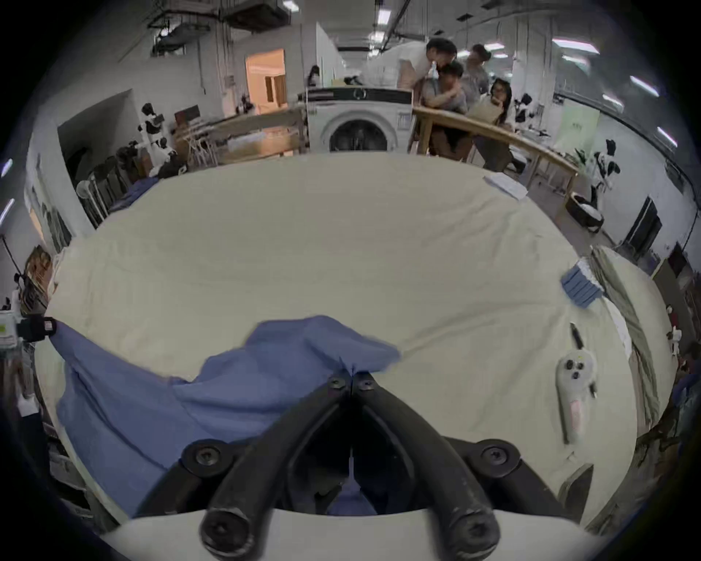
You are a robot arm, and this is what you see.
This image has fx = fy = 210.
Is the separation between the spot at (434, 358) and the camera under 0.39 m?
Yep.

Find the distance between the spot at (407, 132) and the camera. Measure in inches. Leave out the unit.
38.1

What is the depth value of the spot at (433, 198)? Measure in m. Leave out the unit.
0.440

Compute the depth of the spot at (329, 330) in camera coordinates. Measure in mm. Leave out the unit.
192

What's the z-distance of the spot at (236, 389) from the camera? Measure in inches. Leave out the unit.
6.0

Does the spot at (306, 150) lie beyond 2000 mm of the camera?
Nope.

